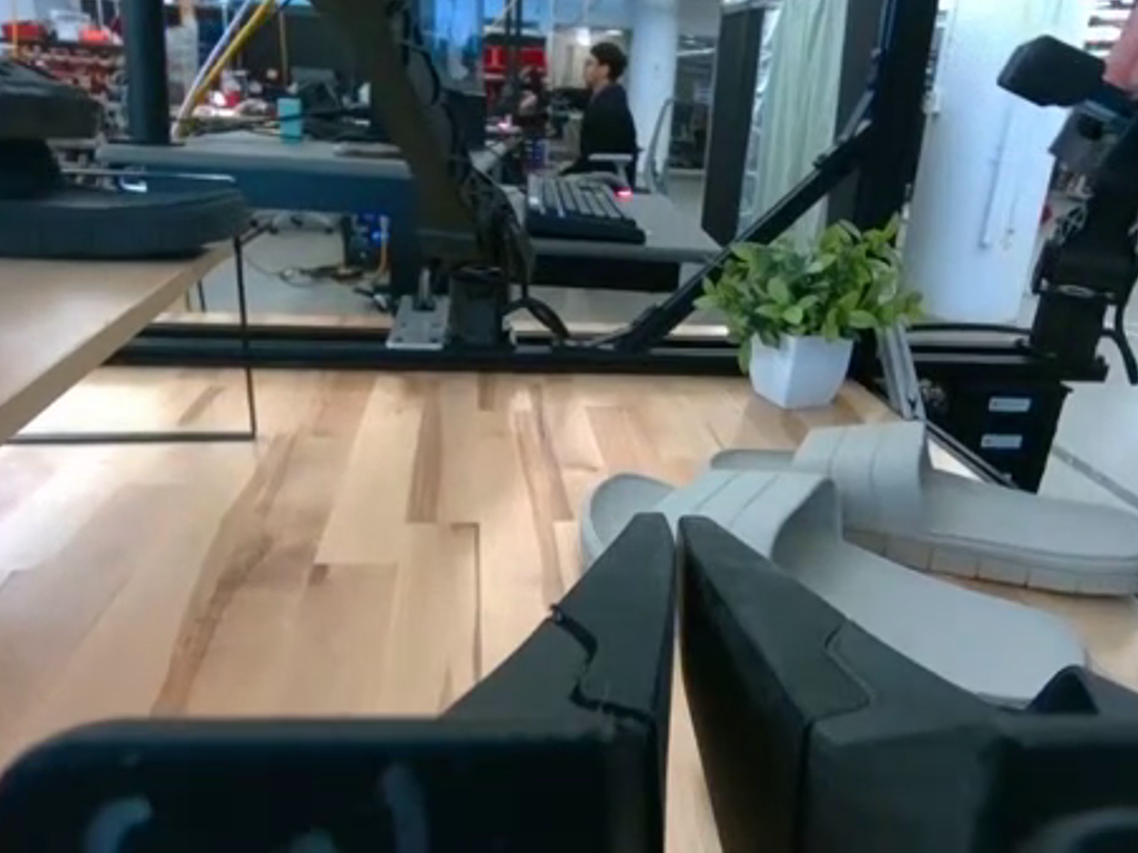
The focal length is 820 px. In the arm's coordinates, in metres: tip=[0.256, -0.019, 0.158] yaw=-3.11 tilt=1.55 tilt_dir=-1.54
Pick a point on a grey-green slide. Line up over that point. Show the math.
Grey-green slide: at (922, 513)
Going straight down, the gripper lands: below the image
Error right in the image ≈ 0.185 m
Error up in the image ≈ 0.313 m
Image right, in the arm's axes = (cos(yaw), sin(yaw)) = (cos(-3.11), sin(-3.11)) = (-1.000, -0.032)
Image up, in the arm's axes = (-sin(yaw), cos(yaw)) = (0.032, -1.000)
Move = error right × image right + error up × image up = 0.185 × (-1.000, -0.032) + 0.313 × (0.032, -1.000) = (-0.175, -0.319) m
New position = tip + move = (0.256, -0.019) + (-0.175, -0.319) = (0.081, -0.338) m
Length of the move = √((-0.175)² + (-0.319)²) = 0.364 m
Lined up before the move (within 0.02 m)? 0.364 ≥ 0.02, so no
